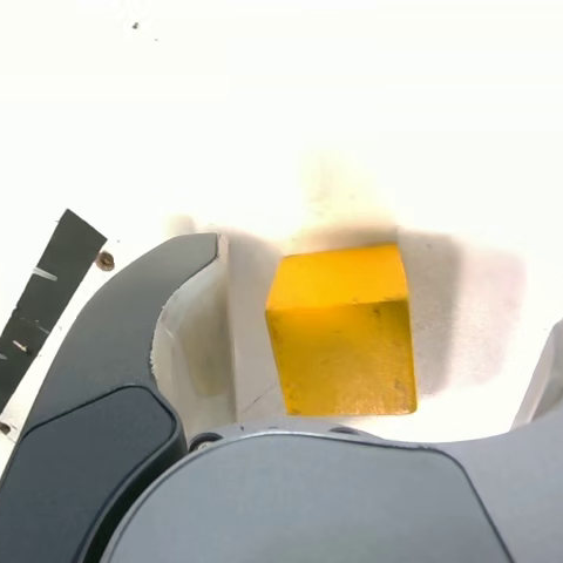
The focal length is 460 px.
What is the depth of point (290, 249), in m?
0.17
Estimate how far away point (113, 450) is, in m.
0.07
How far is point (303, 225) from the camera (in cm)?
16.1
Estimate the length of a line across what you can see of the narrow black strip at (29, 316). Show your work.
Actual size ≈ 1.9 cm
Opposite edges: (15, 308), (51, 329)
Size in the image = √((51 - 15)² + (329 - 308)²) = 42 px
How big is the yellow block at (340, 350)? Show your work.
Actual size ≈ 5.4 cm
Opposite edges: (332, 251), (346, 413)
Size in the image = √((346 - 332)² + (413 - 251)²) = 163 px
